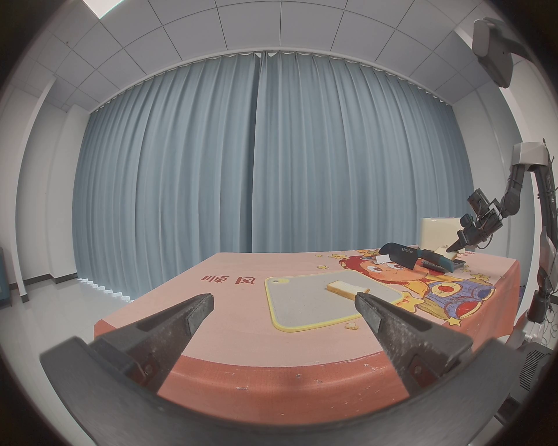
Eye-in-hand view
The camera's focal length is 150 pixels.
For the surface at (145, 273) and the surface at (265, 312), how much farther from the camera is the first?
0.956m.

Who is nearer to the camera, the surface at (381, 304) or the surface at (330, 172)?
The surface at (381, 304).

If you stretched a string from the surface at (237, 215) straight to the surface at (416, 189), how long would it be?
1.767m.

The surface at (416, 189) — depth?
1.207m.

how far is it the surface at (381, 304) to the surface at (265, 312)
0.205m.

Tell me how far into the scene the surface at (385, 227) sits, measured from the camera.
1.239m.

